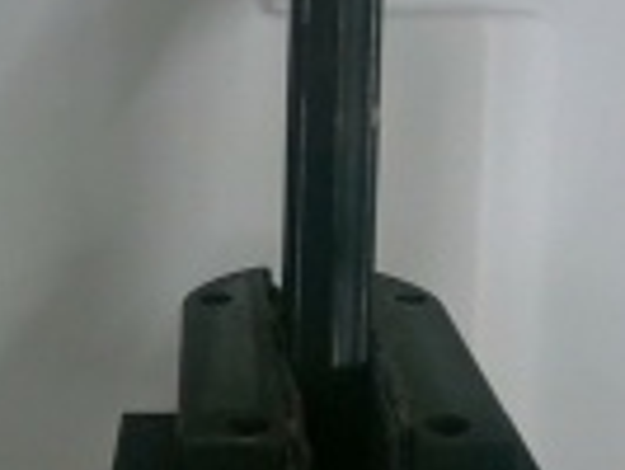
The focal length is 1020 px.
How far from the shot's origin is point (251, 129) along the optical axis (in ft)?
0.616

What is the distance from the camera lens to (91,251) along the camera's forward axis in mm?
185

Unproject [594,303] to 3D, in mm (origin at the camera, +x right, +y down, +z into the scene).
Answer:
(52, 13, 197)

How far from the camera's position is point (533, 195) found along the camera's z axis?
19.5 centimetres

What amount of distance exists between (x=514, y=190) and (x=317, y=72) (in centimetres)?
11.3

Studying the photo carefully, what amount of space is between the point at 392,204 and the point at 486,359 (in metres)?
0.034

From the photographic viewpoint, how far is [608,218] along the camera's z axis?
197 mm

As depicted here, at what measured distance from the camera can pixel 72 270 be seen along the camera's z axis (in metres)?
0.185

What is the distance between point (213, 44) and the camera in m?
0.187

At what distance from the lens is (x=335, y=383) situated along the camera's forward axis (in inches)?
3.48

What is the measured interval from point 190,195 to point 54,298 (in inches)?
1.24

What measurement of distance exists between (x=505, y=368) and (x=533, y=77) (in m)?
0.054

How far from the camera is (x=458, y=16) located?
19.2 centimetres

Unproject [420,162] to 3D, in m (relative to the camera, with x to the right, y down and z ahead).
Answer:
(0.019, -0.013, 0.192)

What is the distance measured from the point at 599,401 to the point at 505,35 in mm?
70

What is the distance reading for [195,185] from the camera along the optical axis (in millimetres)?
187

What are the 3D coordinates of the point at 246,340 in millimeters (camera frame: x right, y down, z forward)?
(-6, 10, 96)

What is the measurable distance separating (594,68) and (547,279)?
0.039m
